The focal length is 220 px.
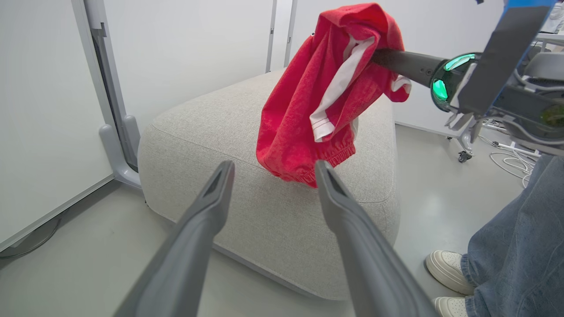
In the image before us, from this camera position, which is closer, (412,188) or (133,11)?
(133,11)

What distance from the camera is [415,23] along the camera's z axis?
1118mm

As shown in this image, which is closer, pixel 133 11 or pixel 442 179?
pixel 133 11

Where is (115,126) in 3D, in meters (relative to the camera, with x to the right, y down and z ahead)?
(-0.495, -0.075, 0.634)

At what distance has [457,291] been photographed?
0.530 m

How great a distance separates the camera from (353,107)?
21.3 cm

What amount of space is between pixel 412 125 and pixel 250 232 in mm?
1393

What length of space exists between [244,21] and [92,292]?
1.199 m

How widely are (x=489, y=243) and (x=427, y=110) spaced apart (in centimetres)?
106.5

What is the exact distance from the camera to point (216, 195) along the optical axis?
0.083 meters

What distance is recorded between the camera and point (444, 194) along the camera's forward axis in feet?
2.975

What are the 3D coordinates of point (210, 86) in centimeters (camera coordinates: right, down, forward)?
(-32.8, -30.7, 100.3)

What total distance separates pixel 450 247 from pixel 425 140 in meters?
0.877

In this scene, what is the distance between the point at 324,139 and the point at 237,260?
47.8cm

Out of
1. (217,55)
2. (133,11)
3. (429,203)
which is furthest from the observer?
(217,55)

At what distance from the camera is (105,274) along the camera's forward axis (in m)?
0.489

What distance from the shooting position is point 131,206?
2.170 ft

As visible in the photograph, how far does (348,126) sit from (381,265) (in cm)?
19.2

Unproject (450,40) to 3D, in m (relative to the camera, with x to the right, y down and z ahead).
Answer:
(0.895, -0.587, 1.097)

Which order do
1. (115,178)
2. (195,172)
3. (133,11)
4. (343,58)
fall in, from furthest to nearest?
(115,178) → (133,11) → (195,172) → (343,58)

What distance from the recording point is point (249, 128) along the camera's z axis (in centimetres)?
42.8

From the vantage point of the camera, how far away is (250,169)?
0.367m
